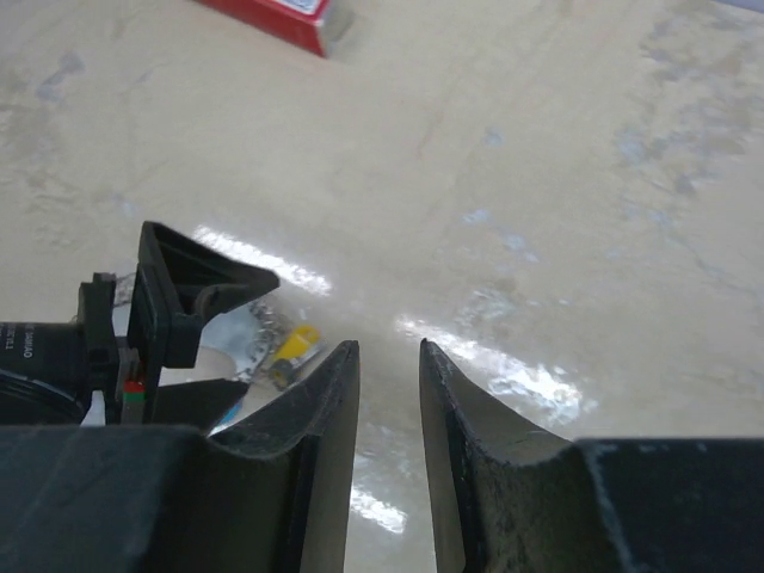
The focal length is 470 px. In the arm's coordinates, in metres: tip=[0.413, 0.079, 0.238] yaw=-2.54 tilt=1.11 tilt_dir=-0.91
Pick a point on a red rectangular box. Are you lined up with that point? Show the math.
Red rectangular box: pixel (312, 24)
Where the gripper would land if lowered vertically: (423, 380)
Gap right in the image ≈ -0.087 m
Gap up in the image ≈ 0.287 m
Image right, in the arm's axes = (cos(yaw), sin(yaw)) = (cos(-2.54), sin(-2.54)) = (-0.824, -0.566)
Image up, in the arm's axes = (-sin(yaw), cos(yaw)) = (0.566, -0.824)
Move = gap right × image right + gap up × image up = -0.087 × (-0.824, -0.566) + 0.287 × (0.566, -0.824) = (0.234, -0.187) m
Target = tip + move = (0.413, 0.079) + (0.234, -0.187) = (0.647, -0.108) m
Distance to move = √(0.234² + (-0.187)²) = 0.300 m
Lined up (within 0.02 m)? 0.300 ≥ 0.02, so no
